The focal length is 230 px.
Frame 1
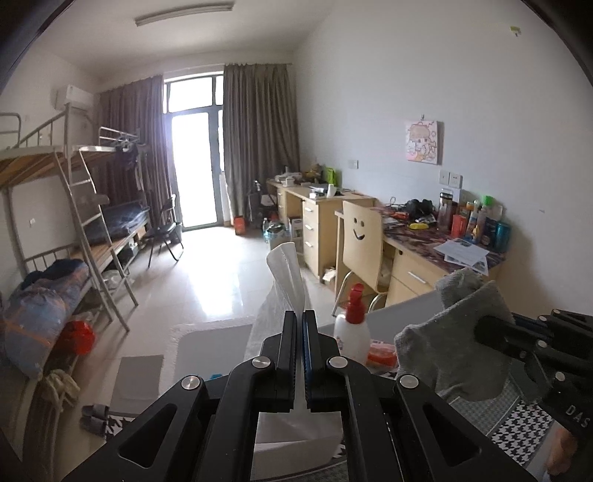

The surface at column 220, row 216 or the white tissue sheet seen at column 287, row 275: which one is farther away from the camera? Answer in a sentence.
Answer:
Comparing the surface at column 220, row 216 with the white tissue sheet seen at column 287, row 275, the object at greater depth is the surface at column 220, row 216.
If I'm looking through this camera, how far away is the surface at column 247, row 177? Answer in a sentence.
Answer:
The surface at column 247, row 177 appears at a camera distance of 3.34 m.
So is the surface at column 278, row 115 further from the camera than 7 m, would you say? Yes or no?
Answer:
no
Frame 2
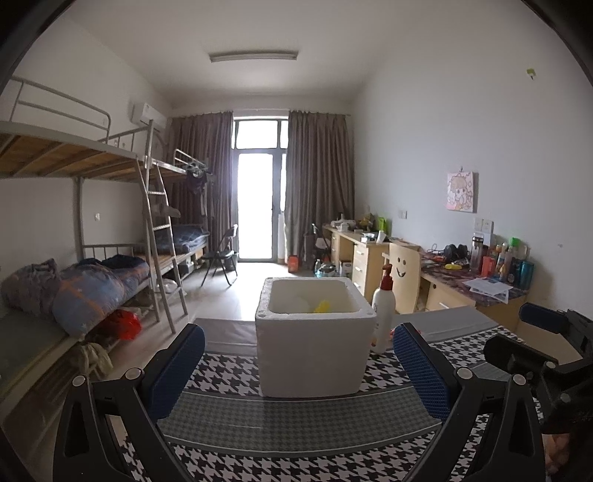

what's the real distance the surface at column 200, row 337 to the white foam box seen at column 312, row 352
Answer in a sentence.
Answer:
The white foam box seen at column 312, row 352 lies at a distance from the surface at column 200, row 337 of about 0.24 m.
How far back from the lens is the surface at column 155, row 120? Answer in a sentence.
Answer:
The surface at column 155, row 120 appears at a camera distance of 2.57 m.
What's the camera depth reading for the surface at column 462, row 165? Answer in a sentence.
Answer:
The surface at column 462, row 165 sits 1.29 m from the camera.
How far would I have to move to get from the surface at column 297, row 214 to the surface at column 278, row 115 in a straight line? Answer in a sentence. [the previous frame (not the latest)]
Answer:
The distance of the surface at column 297, row 214 from the surface at column 278, row 115 is about 1.88 m.
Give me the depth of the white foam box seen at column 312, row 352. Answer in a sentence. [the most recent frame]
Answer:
Relative to the camera, the white foam box seen at column 312, row 352 sits at a depth of 0.31 m.
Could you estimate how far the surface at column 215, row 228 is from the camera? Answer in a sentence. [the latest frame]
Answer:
The z-distance from the camera to the surface at column 215, row 228 is 3.64 m.
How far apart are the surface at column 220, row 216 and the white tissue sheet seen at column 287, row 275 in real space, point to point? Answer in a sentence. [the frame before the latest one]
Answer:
In the real scene, the surface at column 220, row 216 and the white tissue sheet seen at column 287, row 275 are separated by 3.78 m, point to point.
